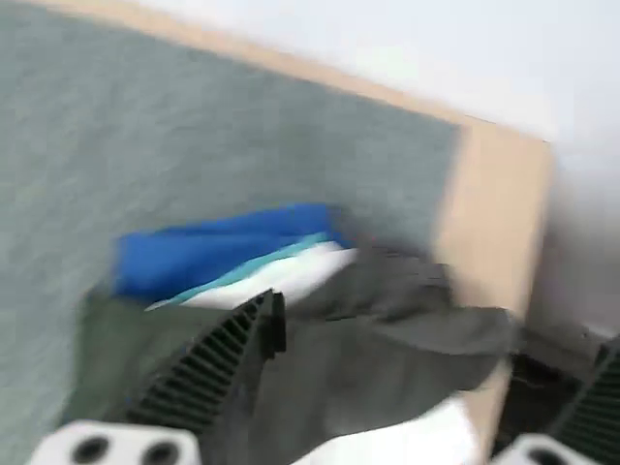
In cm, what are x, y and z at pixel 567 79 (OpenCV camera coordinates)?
(18.8, -10.4, 31.5)

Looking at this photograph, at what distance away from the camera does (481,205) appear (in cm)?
33.8

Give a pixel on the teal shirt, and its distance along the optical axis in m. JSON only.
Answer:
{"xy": [245, 270], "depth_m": 0.310}

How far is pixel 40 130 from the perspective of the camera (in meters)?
0.359

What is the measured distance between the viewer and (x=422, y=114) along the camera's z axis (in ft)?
1.133

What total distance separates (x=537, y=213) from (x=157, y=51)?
1.089 ft

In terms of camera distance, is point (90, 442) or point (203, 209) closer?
point (90, 442)

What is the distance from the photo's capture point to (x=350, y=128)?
13.62 inches

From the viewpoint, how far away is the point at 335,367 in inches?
10.71

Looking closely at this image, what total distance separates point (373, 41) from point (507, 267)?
8.02 inches

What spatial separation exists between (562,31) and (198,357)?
0.308m

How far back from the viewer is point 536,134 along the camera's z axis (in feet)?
1.227

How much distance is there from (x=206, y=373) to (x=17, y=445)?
299mm

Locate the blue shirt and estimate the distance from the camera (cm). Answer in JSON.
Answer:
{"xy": [224, 247], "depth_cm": 31.8}

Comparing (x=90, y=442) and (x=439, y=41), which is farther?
(x=439, y=41)

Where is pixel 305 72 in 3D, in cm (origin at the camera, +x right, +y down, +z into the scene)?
(0.1, -12.8, 36.8)

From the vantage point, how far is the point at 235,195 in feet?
1.105

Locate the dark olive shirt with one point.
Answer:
(387,363)

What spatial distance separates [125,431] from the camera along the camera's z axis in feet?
0.243

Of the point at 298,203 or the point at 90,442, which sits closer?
the point at 90,442

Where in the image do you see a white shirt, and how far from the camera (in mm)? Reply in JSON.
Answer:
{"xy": [292, 281], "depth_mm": 302}
